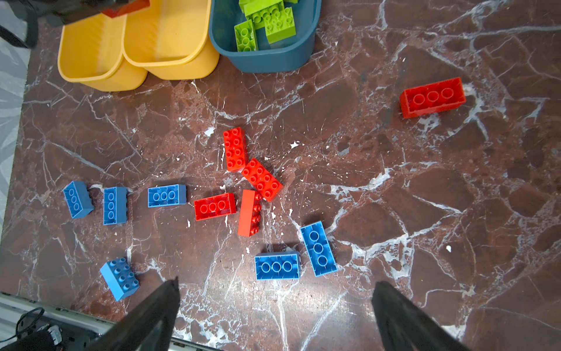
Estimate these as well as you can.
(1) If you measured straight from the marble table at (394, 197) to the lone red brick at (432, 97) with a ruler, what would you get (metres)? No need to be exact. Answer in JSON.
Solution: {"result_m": 0.13}
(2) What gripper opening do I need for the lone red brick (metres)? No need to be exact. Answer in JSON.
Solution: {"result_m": 0.04}
